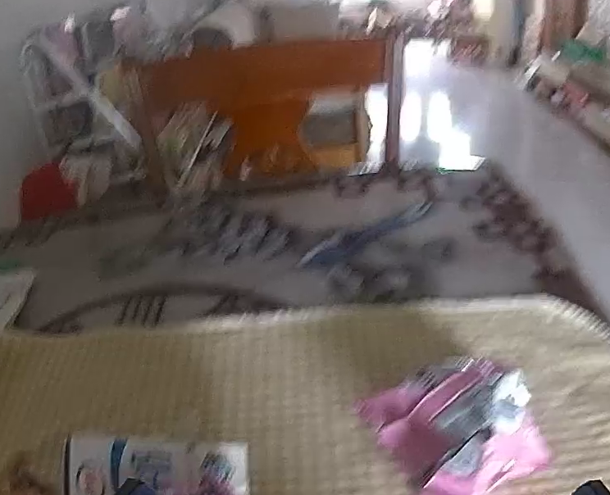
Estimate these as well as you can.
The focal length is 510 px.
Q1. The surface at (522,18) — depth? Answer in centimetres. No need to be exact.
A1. Approximately 428 centimetres.

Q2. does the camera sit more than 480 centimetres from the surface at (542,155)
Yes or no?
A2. no

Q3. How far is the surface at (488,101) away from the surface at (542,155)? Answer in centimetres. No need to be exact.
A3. Around 108 centimetres.

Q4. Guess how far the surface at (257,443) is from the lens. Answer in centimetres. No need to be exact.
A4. Close to 34 centimetres.

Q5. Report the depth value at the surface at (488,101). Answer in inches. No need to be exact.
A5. 139 inches or so.

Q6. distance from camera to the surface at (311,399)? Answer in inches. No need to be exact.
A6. It's about 15 inches away.

